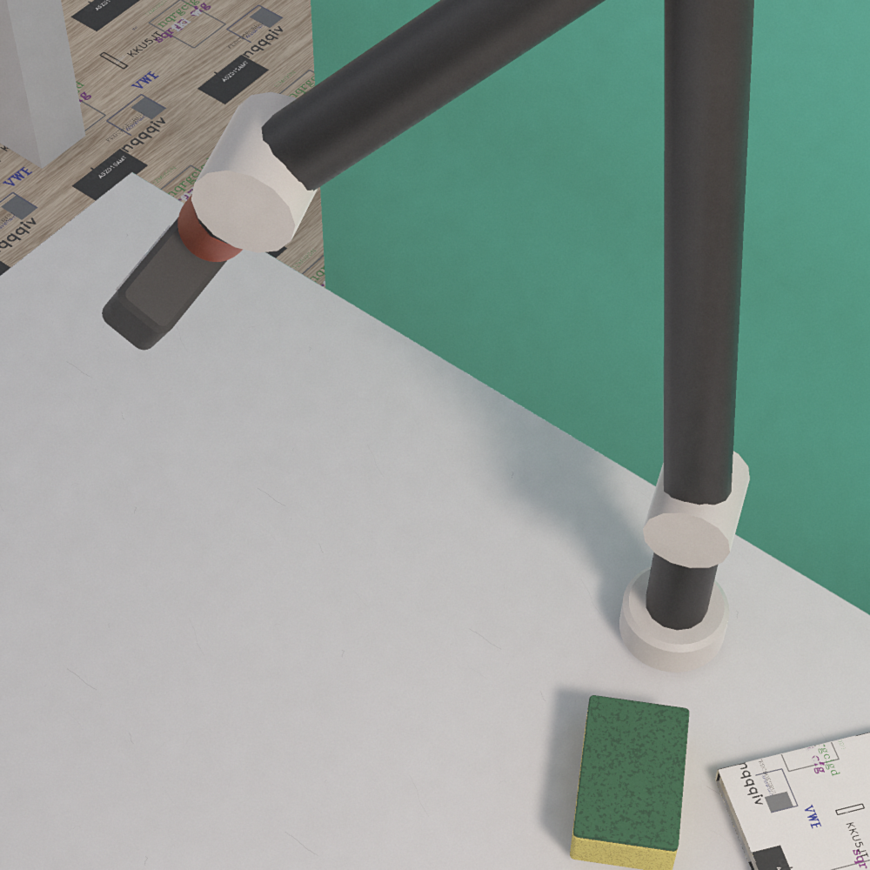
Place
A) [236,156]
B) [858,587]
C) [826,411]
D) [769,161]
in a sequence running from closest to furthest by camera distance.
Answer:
[236,156]
[769,161]
[826,411]
[858,587]

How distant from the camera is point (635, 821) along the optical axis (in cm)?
123.2

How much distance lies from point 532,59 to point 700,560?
22.35 inches

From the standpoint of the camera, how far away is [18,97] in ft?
8.05

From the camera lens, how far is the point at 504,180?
1759 mm

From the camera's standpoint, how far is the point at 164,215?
1.62 m

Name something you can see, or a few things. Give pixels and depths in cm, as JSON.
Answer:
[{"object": "sponge", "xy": [631, 784], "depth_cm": 124.9}]

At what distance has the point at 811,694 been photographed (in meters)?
1.34

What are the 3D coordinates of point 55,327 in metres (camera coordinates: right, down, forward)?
(-0.311, -0.088, 1.544)

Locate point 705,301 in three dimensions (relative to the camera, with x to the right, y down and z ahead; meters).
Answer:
(0.153, -0.076, 1.069)

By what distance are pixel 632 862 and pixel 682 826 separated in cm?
4.9

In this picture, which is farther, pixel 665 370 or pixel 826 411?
pixel 826 411

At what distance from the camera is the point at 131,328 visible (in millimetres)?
1119

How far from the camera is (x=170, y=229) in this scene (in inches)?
43.67

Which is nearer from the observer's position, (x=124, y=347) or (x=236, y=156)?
(x=236, y=156)

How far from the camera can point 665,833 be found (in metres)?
1.23

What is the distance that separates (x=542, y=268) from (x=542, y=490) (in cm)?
41.4

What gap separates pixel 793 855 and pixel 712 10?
594 mm
